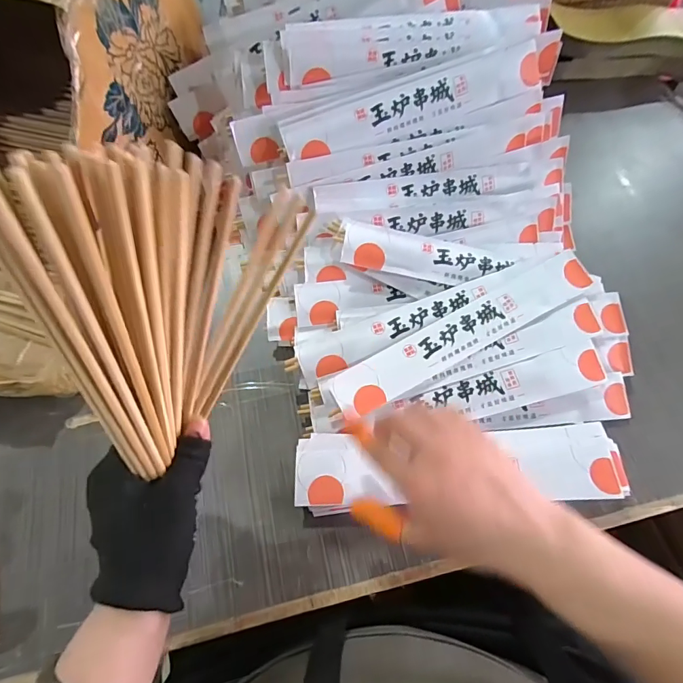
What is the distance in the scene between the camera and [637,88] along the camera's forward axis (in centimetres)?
64.2

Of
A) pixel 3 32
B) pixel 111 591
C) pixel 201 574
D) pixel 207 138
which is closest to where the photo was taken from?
pixel 111 591

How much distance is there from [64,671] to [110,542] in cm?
6.7

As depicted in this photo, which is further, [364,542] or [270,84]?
[270,84]

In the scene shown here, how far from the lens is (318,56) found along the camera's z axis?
1.351 feet

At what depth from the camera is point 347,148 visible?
43.1 centimetres

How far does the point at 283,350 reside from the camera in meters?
0.443

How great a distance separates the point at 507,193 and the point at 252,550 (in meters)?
0.438

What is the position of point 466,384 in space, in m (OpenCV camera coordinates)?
(0.119, 0.041, 0.398)

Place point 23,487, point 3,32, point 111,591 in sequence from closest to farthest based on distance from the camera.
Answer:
1. point 111,591
2. point 23,487
3. point 3,32

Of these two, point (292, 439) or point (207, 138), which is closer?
point (292, 439)

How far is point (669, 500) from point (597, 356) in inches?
5.56

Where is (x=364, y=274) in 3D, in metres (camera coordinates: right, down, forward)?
(0.023, -0.068, 0.426)

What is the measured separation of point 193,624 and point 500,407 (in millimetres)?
321

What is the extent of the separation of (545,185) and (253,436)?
0.418 m

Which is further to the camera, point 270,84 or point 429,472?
point 270,84

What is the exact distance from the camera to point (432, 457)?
277 mm

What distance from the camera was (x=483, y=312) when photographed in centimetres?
40.7

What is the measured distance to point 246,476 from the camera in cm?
38.7

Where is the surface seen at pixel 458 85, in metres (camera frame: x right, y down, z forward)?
(0.120, -0.262, 0.429)

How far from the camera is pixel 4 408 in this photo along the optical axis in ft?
1.328

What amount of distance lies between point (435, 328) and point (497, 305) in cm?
6.6

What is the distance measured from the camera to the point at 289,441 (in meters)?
0.401
